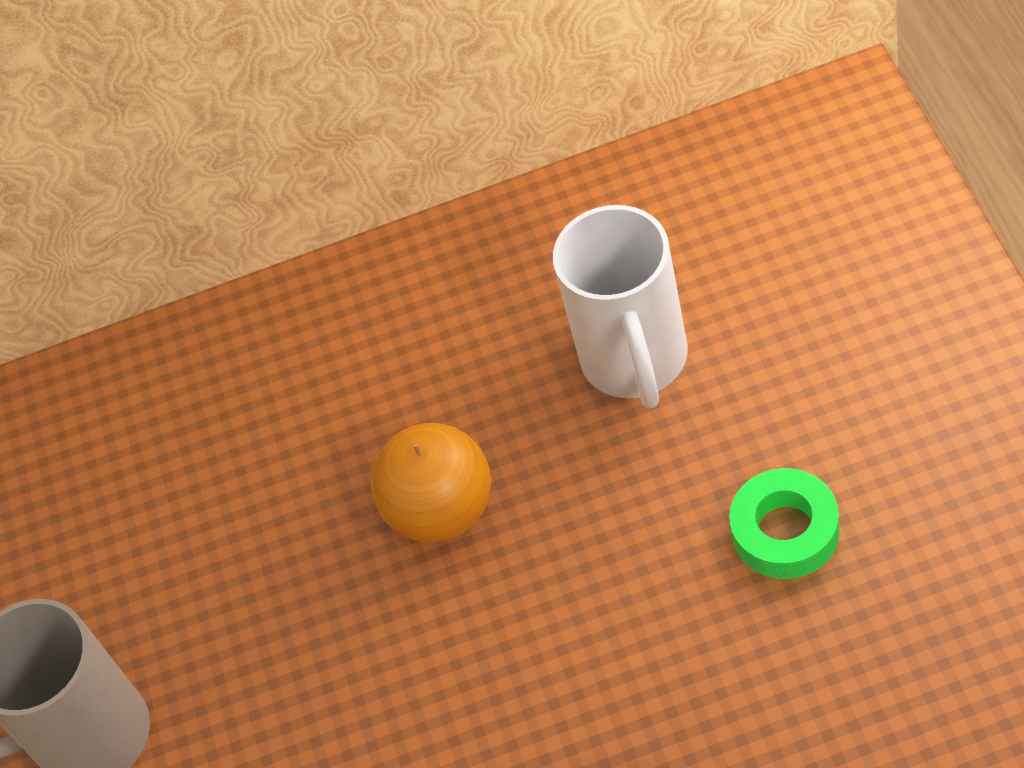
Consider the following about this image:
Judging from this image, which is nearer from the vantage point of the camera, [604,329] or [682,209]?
[604,329]

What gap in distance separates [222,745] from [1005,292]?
0.532 m

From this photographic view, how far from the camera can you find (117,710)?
3.656 feet

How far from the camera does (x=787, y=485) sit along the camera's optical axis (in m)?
1.150

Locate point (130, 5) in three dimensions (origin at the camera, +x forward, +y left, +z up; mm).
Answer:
(1121, 211, 209)

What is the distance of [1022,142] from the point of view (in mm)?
2218

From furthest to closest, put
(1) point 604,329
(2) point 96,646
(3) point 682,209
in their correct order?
(3) point 682,209, (1) point 604,329, (2) point 96,646

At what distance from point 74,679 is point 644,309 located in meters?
0.373

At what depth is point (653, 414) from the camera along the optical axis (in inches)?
47.78

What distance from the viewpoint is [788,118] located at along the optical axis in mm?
1318

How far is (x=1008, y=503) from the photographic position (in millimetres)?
1141

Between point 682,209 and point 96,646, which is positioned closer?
point 96,646

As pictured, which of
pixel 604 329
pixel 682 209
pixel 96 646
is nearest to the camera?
pixel 96 646

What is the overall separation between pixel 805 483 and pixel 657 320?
126mm

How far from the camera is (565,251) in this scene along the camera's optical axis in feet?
3.856

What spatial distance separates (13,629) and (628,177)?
0.485 m

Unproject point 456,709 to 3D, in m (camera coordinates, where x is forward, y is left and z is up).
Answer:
(1.131, 0.031, -0.181)

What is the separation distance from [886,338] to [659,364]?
0.138 m

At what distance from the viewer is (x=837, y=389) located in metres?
1.201

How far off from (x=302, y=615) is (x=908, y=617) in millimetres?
346

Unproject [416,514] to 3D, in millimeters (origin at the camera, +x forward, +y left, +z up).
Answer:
(1148, 54, -74)

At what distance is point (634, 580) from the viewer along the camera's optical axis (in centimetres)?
115.6
